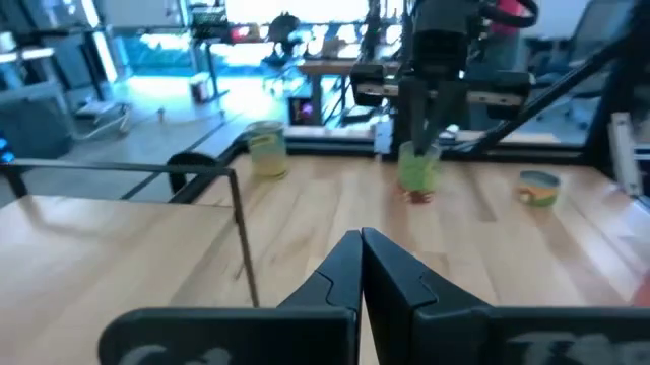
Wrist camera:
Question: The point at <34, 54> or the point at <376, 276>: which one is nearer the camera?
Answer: point at <376, 276>

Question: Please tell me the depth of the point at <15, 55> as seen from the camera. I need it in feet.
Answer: 9.1

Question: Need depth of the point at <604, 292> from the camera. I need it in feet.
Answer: 1.2

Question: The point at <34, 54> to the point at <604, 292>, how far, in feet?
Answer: 13.4

